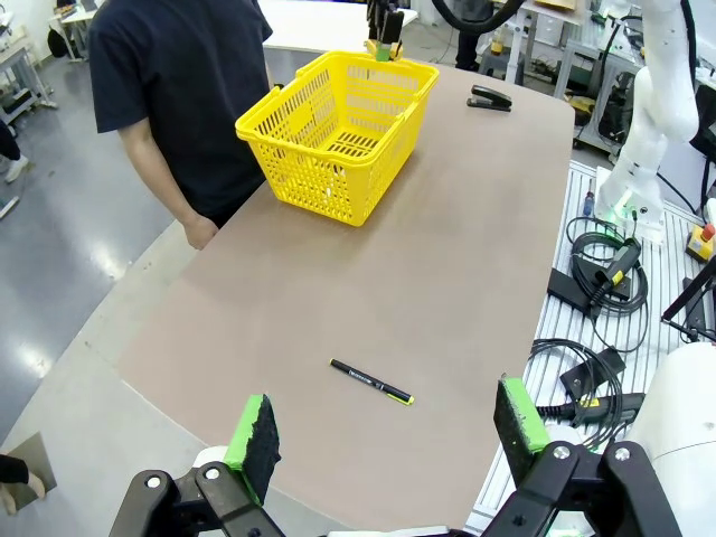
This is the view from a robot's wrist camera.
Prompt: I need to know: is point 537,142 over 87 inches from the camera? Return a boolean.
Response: false

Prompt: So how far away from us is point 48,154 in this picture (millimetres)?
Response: Somewhere near 2616 millimetres.

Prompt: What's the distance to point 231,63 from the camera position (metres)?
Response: Depth: 0.746 metres.

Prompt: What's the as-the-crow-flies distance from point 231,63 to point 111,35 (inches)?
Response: roughly 10.7 inches

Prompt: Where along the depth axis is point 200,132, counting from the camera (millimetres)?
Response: It's 766 millimetres away.

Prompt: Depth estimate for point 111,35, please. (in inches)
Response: It's roughly 21.2 inches from the lens.

